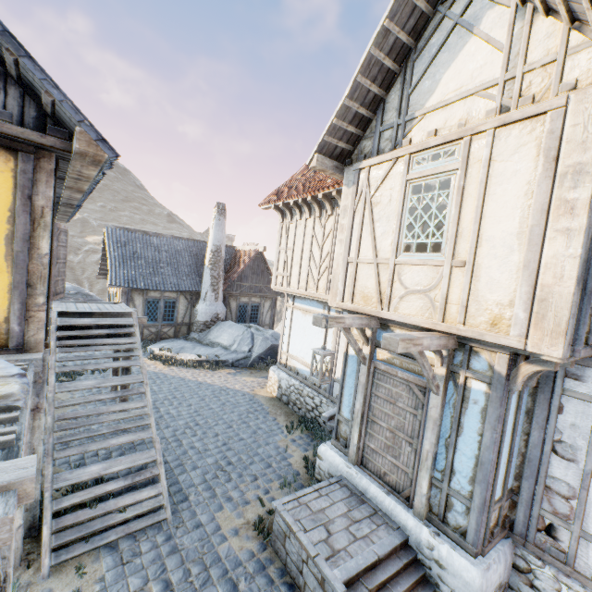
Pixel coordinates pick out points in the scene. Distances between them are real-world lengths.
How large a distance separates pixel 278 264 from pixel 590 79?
8405 millimetres

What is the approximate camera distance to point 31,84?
3611mm

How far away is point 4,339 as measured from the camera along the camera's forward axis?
412cm

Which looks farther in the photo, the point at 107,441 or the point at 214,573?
the point at 107,441

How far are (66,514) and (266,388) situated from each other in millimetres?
7222

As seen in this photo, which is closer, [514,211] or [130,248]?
[514,211]

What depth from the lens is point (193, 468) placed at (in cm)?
668

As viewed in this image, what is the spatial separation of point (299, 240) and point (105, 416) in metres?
6.92

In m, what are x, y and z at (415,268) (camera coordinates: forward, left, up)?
(4.90, -1.98, 0.45)

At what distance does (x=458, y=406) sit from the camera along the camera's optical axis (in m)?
4.38

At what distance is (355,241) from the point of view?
6047 millimetres

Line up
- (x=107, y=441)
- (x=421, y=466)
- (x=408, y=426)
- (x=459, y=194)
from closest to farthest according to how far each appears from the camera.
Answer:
1. (x=459, y=194)
2. (x=421, y=466)
3. (x=408, y=426)
4. (x=107, y=441)

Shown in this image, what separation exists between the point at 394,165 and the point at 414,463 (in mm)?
5163

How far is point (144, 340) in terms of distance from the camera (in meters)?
15.7

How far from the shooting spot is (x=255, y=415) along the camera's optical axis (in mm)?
9445

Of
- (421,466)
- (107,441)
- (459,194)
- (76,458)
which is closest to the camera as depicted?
(459,194)

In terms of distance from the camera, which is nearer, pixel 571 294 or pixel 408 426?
pixel 571 294

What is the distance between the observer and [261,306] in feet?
63.8

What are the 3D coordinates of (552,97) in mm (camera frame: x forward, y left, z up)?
(3682, -3193, 2468)

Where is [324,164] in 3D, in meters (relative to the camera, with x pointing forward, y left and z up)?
(6.37, -0.61, 2.84)

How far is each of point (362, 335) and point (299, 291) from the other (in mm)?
4175

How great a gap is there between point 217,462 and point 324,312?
4.99 metres

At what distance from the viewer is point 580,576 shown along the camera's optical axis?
3928mm
